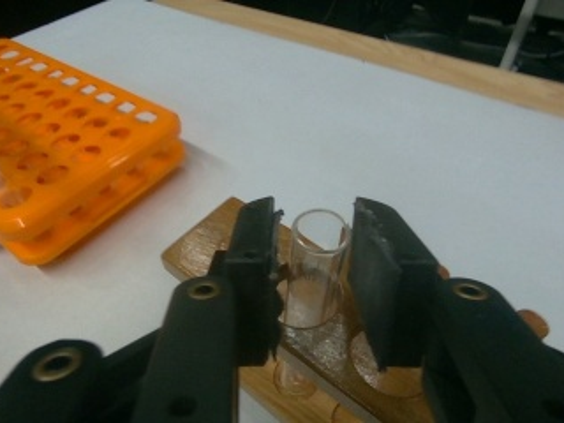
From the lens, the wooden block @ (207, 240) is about 0.128 meters away.
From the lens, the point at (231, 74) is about 0.379 meters away.
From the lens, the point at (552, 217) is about 0.239 meters away.
